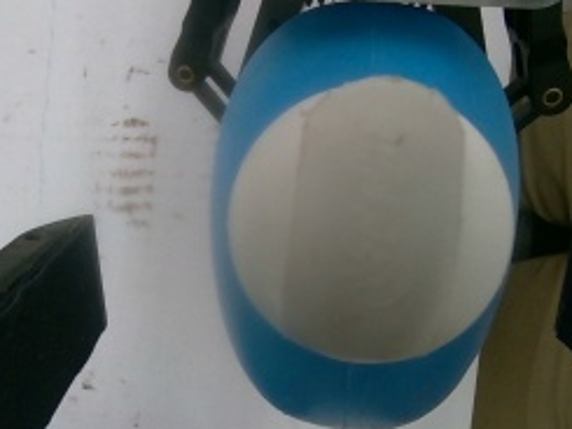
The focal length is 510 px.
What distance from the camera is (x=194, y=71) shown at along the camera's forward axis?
5.06 inches

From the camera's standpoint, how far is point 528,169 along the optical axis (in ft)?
1.472

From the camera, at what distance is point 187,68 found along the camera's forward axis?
0.127 meters

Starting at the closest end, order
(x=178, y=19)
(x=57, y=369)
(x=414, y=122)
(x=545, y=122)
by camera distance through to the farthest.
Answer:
(x=414, y=122) → (x=57, y=369) → (x=178, y=19) → (x=545, y=122)

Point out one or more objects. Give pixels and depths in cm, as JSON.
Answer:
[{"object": "cap", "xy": [365, 213], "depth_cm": 5.3}]

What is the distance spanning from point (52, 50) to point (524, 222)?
441 millimetres

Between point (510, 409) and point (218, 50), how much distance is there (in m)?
0.414

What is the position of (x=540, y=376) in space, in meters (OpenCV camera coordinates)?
(0.207, 0.132, 0.417)

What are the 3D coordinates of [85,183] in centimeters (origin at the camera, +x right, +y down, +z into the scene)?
(-13.4, -2.1, 33.5)

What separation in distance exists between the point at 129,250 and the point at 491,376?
316 millimetres

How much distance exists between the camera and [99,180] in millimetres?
334

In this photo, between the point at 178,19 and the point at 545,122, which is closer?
the point at 178,19

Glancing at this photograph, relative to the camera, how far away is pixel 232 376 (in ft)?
1.110

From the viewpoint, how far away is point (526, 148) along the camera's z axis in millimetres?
439

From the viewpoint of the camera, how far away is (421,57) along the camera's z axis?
0.206 ft

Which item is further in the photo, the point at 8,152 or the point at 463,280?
the point at 8,152

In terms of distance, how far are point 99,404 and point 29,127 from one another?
19.3cm

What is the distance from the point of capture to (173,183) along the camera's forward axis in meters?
0.333
